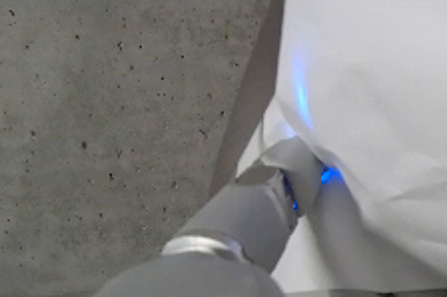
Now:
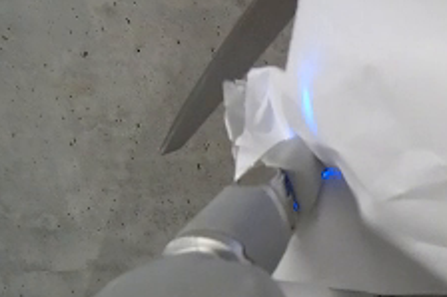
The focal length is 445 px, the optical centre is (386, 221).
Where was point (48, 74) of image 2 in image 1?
out of view
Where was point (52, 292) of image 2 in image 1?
out of view
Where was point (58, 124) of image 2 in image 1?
out of view
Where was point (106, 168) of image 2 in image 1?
out of view
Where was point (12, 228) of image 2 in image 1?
out of view
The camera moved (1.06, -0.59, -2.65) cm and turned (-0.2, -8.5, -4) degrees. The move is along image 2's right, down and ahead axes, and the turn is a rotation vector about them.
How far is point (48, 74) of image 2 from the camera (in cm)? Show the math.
In image 1: out of view, so can't triangulate
Depth ≈ 74.9 cm
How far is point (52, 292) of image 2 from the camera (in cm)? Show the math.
In image 1: out of view, so can't triangulate
Depth ≈ 86.0 cm
